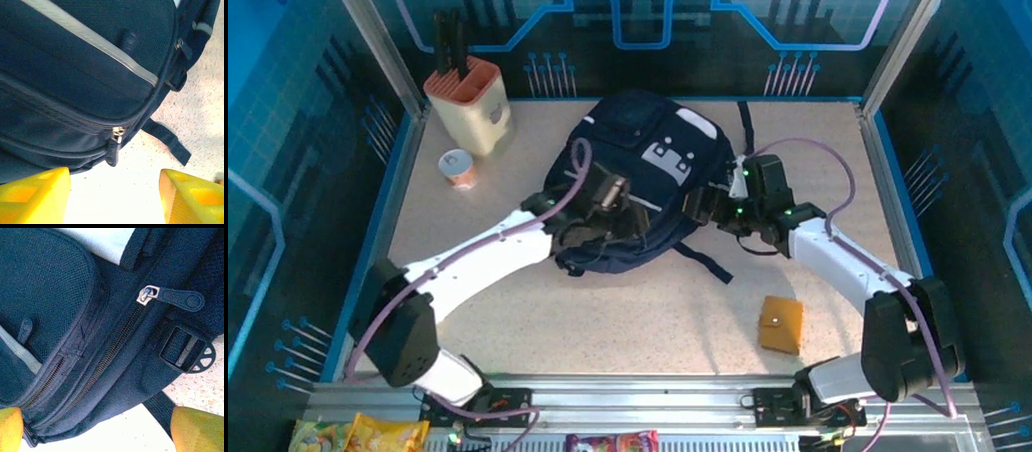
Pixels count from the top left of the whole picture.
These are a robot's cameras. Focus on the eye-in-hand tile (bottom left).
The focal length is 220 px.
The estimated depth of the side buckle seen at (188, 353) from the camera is 0.16m.
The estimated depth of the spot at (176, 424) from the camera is 0.09m.
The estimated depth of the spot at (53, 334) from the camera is 0.16m.
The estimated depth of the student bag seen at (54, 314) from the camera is 0.16m.
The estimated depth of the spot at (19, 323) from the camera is 0.18m.
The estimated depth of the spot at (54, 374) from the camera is 0.16m.
